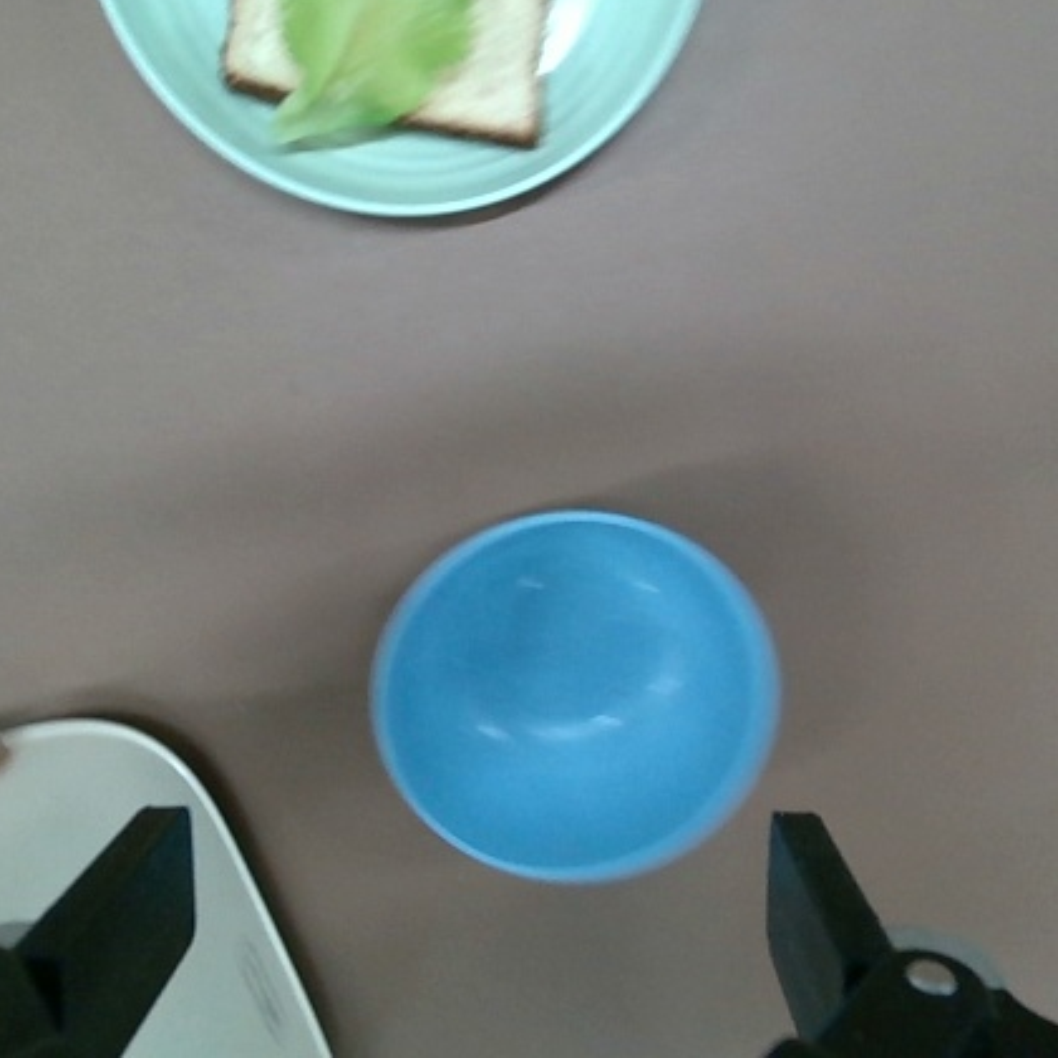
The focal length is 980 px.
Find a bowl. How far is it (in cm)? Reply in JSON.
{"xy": [575, 681], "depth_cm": 37.3}
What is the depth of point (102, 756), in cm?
35.1
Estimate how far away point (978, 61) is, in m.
0.346
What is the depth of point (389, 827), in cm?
39.5
